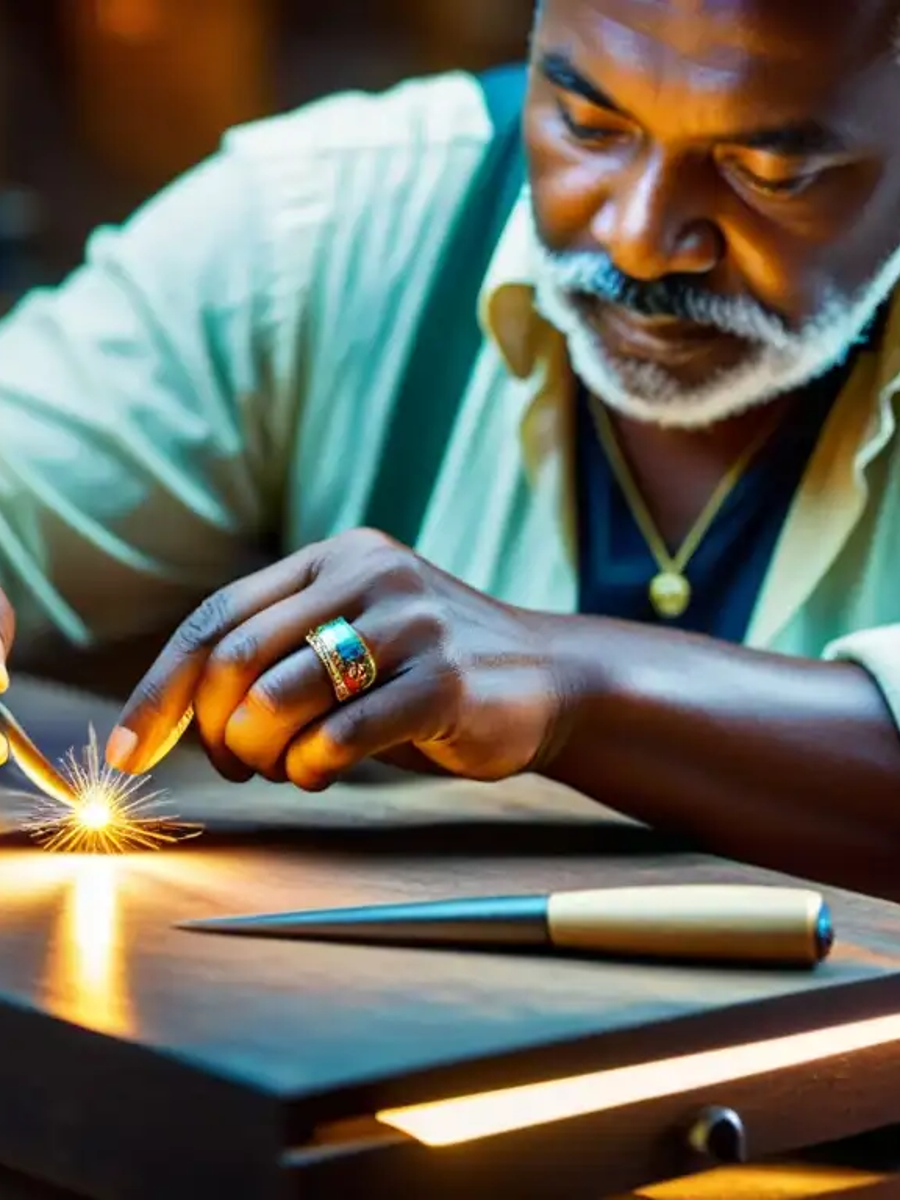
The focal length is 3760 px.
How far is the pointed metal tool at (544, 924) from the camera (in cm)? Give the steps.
Edge pixels: (178, 924), (832, 924)
Real span parallel to the image plane ≈ 20.9 cm
Span in pixels = 832 - 178 = 654 px
Depth = focal length * real span / span in pixels = 3760 * 20.9 / 654 = 120.2 cm
